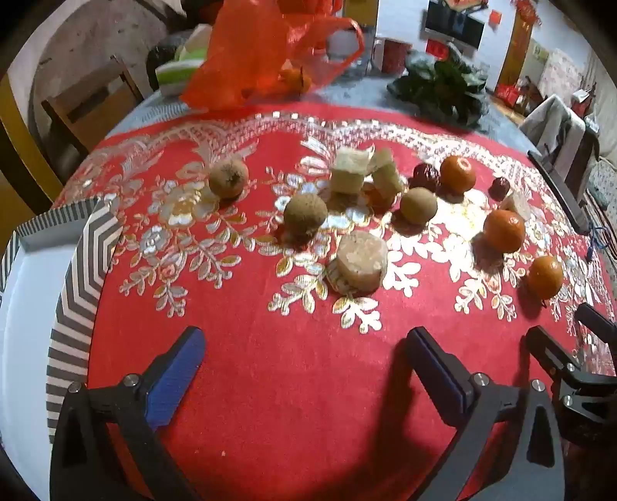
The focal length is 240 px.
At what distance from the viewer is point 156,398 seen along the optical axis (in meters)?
0.060

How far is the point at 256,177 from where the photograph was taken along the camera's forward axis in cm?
17.1

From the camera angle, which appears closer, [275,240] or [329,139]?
[275,240]

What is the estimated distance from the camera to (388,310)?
120mm

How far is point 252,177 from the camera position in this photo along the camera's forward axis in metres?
0.171

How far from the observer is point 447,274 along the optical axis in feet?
0.425

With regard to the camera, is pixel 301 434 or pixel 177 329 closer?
pixel 301 434

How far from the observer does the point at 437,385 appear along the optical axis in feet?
0.242

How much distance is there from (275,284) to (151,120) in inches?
13.72

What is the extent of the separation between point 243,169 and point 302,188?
0.044 m

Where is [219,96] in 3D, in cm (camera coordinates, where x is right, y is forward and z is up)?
(-10.6, 22.5, 19.8)

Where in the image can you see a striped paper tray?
(83, 269)

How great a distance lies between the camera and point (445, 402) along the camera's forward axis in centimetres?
6.5

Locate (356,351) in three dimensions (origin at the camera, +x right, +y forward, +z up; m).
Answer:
(0.025, 0.109, -0.045)

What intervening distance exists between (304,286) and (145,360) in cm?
10.3

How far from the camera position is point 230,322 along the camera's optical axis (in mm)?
116

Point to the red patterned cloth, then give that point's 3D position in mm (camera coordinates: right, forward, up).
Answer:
(292, 385), at (-6, 101, -60)

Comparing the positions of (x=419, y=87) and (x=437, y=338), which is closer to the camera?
(x=437, y=338)

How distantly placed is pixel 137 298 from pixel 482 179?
0.312m
